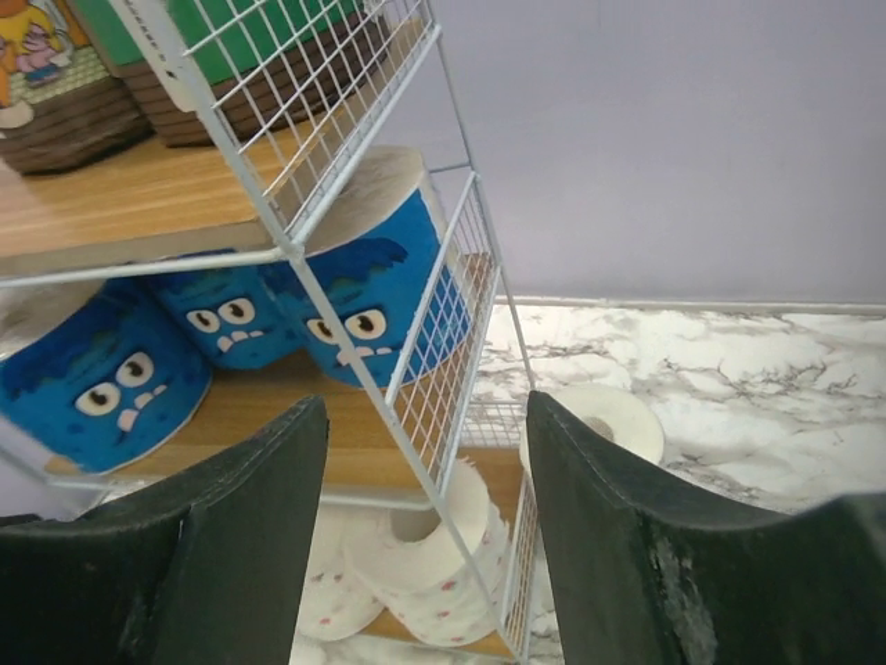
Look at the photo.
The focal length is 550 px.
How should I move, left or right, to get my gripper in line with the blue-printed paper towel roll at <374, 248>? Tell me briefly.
Left, I think.
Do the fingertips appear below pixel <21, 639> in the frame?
No.
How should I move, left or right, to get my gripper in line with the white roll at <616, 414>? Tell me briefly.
Right, I think.
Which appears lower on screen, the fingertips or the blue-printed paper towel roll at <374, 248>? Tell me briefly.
The fingertips are lower in the 2D image.
